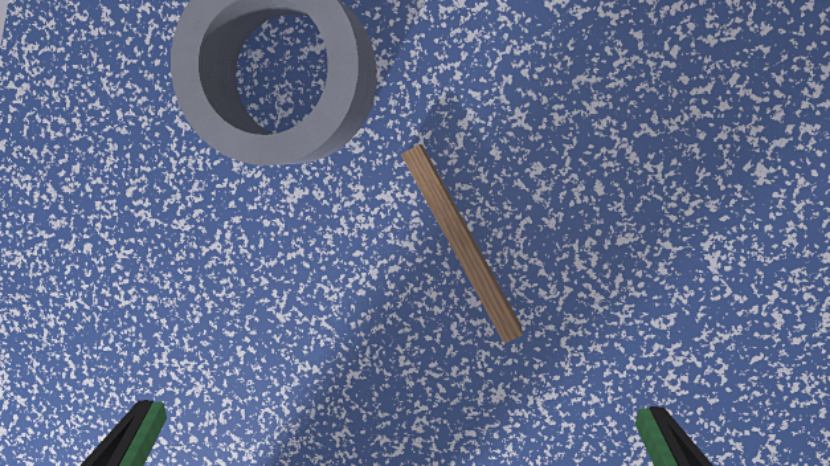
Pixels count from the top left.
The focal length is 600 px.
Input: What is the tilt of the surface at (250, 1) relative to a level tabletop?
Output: 89°
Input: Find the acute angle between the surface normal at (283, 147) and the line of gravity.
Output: 0°
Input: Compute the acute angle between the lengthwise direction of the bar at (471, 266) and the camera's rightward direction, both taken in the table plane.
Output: 61°
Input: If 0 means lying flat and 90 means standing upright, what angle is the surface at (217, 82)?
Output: 90°
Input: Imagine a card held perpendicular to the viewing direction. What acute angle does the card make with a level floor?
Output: 12°
